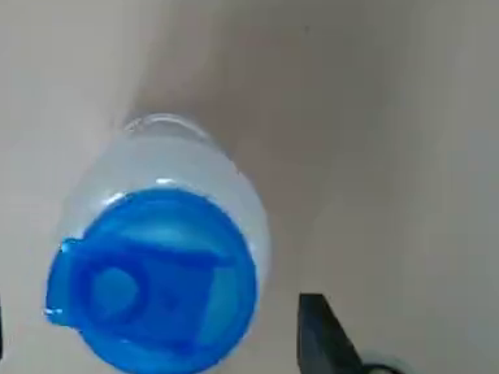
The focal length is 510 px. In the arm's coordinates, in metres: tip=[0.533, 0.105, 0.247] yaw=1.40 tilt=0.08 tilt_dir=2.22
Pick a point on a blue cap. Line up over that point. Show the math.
Blue cap: at (152, 283)
Going straight down, the gripper lands at: (152, 287)
Offset right in the picture: about 0.000 m
Offset up in the picture: about 0.002 m
Picture right, in the arm's axes = (cos(yaw), sin(yaw)) = (cos(1.40), sin(1.40)) = (0.170, 0.985)
Picture up, in the arm's axes = (-sin(yaw), cos(yaw)) = (-0.985, 0.170)
Move = offset right * picture right + offset up * picture up = 0.000 * (0.170, 0.985) + 0.002 * (-0.985, 0.170) = (-0.002, 0.000) m
Target = tip + move = (0.533, 0.105) + (-0.002, 0.000) = (0.531, 0.105) m
Length of the move = sqrt((-0.002)^2 + 0.000^2) = 0.002 m
Lined up to begin with (within 0.02 m)? 0.002 < 0.02, so yes
